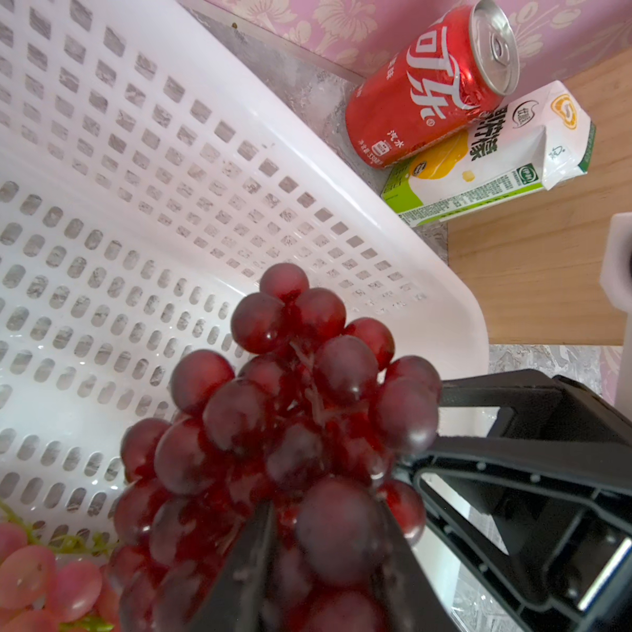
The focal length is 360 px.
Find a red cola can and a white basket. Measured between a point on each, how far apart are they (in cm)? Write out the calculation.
Red cola can: at (453, 75), depth: about 21.4 cm
White basket: at (77, 178), depth: about 17.6 cm
Offset across the image: about 21.3 cm
Depth offset = 21.4 - 17.6 = 3.8 cm
Straight-line distance = sqrt(offset across the image^2 + depth offset^2) = sqrt(21.3^2 + 3.8^2) = 21.6 cm
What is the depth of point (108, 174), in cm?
17.0
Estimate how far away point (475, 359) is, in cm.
20.4
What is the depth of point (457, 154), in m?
0.254
